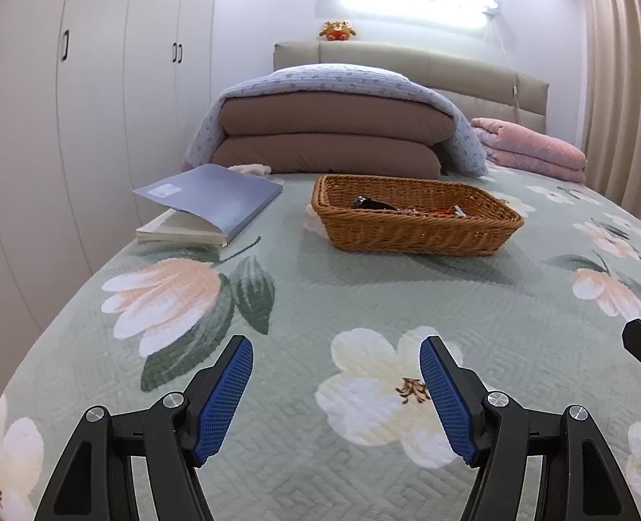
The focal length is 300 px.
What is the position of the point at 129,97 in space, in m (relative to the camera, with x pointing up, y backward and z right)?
(0.749, -1.004, -0.897)

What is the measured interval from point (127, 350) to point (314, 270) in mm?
219

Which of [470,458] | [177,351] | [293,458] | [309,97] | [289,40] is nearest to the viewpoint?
[470,458]

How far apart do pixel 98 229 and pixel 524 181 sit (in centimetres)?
172.4

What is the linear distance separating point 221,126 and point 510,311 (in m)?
0.761

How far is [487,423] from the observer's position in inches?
2.52

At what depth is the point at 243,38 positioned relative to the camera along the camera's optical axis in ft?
5.163

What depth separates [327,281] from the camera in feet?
1.048

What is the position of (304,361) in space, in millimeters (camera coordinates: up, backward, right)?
(-79, -222, -13)

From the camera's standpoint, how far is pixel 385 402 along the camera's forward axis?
187 millimetres

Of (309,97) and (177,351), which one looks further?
(309,97)

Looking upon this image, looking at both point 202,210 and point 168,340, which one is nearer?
point 168,340

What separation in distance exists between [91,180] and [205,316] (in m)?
1.096

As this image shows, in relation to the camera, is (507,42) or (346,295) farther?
(507,42)

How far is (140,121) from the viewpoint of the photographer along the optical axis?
1135 millimetres

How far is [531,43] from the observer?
1.300m

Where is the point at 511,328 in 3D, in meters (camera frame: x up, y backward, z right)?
(-0.068, -0.244, 0.189)

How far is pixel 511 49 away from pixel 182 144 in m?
2.349

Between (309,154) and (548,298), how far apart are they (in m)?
0.616

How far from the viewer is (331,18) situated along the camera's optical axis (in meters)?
1.474

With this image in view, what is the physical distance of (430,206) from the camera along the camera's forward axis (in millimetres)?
478

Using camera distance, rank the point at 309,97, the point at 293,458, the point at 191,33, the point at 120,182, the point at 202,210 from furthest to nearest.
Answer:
the point at 191,33 > the point at 120,182 > the point at 309,97 > the point at 202,210 > the point at 293,458

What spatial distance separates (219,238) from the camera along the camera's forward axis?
39.0 cm
